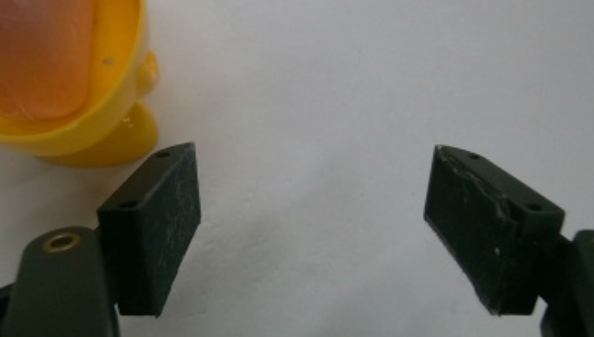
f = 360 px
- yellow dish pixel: (97,120)
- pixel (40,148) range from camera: 92 mm
